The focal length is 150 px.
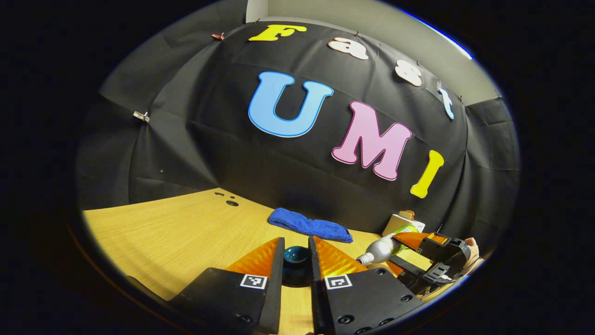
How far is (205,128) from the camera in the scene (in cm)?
60.7

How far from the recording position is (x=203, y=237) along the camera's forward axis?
259 millimetres

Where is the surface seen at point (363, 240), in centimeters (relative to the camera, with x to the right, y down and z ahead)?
(29.4, 37.0, 59.4)

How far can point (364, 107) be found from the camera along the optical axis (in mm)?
618

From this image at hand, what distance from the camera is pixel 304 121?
0.624 metres

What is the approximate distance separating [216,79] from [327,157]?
756 mm

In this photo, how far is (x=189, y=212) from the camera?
0.339 metres

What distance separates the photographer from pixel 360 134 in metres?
0.636

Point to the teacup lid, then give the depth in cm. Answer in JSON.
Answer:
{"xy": [296, 256], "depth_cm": 11.7}

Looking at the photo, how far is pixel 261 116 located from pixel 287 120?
118 millimetres

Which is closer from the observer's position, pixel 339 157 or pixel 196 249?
pixel 196 249

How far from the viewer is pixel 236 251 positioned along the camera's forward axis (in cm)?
27.3

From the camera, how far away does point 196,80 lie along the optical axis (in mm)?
502

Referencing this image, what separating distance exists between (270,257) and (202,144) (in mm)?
736

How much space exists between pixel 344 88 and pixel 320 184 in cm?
54.0

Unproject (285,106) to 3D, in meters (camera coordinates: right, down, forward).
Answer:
(-0.068, -0.329, 0.613)

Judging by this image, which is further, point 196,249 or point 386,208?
point 386,208
